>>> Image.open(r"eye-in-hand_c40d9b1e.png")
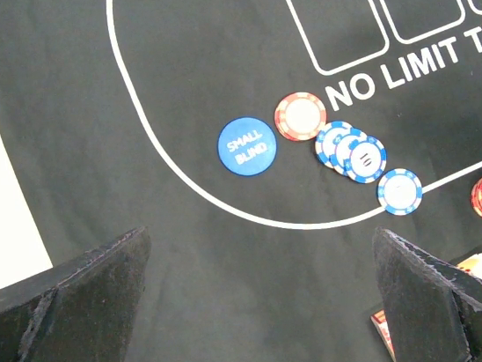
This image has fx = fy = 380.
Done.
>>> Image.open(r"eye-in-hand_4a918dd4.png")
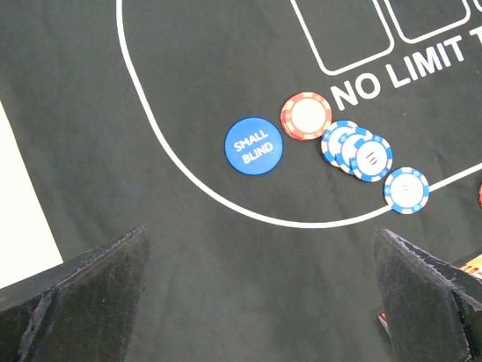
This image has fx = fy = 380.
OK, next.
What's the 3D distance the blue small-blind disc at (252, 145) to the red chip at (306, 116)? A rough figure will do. Around 2 in
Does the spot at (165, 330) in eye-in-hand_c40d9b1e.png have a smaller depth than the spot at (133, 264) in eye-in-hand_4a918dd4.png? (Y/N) N
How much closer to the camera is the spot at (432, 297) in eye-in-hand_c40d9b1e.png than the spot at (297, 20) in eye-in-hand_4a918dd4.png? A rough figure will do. 9 in
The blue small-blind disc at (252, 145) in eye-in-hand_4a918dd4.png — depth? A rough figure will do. Around 13 in
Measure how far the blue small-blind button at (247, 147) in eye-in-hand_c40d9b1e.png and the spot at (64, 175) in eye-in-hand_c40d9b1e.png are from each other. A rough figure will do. Around 6 in
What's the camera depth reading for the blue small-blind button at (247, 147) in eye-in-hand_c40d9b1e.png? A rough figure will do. Around 12 in
